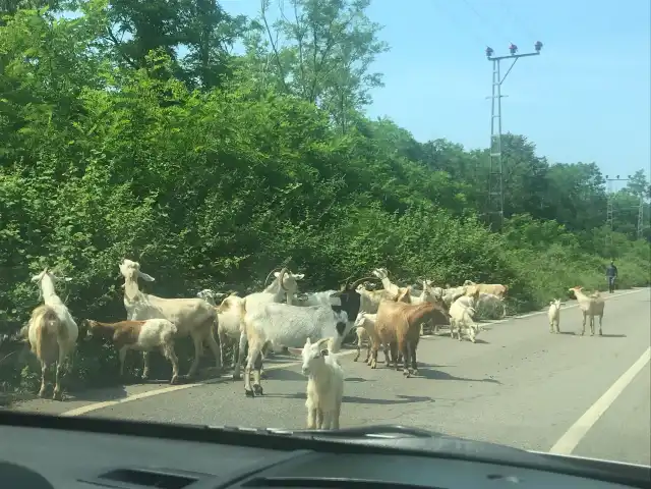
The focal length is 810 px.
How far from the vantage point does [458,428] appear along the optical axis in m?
7.92

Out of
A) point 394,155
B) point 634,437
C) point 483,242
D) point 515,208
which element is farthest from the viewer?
point 515,208

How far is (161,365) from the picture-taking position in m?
11.1

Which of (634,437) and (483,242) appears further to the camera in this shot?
(483,242)

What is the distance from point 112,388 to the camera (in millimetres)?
9773

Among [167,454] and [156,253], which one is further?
[156,253]

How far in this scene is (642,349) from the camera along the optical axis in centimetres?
1609

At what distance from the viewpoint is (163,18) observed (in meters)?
22.9

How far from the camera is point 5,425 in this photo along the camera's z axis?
387 cm

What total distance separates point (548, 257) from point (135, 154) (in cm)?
3213

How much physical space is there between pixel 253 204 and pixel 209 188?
1418 mm

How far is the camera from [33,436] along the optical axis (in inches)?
143

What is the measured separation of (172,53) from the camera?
23.3m

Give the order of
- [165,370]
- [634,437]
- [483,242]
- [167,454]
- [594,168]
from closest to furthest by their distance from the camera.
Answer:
[167,454]
[634,437]
[165,370]
[483,242]
[594,168]

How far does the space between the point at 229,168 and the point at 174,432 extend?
14724 millimetres

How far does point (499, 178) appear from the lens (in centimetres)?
3972

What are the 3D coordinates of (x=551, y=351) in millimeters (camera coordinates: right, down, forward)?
(4267, 2023, 15180)

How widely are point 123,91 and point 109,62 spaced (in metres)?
2.87

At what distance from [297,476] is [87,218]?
10.5 metres

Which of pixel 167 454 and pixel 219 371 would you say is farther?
pixel 219 371

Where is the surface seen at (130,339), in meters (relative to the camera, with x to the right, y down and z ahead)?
(-2.44, 1.19, 10.07)

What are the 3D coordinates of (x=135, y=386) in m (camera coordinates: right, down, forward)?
(-2.34, 1.75, 9.91)

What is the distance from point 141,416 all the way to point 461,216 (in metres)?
28.6
